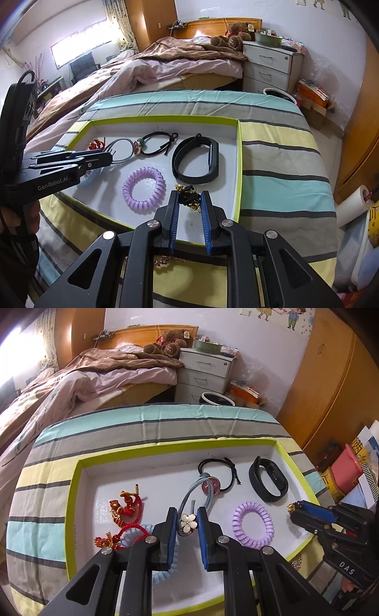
please estimate depth for the striped cloth at 279,165
[A] 160 millimetres [B] 78 millimetres
A

I'd like the distance from the camera to the small pink beaded clip at 164,261.
[A] 106 millimetres [B] 68 millimetres
A

Does the round charm at 154,143 appear closer to the camera than the black wristband at 196,161 in this picture?
[A] Yes [B] No
B

I'd like to know the distance between the black wristband at 196,161 and the round charm at 154,143.
[A] 73 millimetres [B] 45 millimetres
A

If I'm looking through this camera, how far away is point 176,68?
[A] 378 millimetres [B] 743 millimetres
B

How much distance separates the camera from point 127,92?
[A] 643 millimetres [B] 1313 millimetres [C] 315 millimetres
A

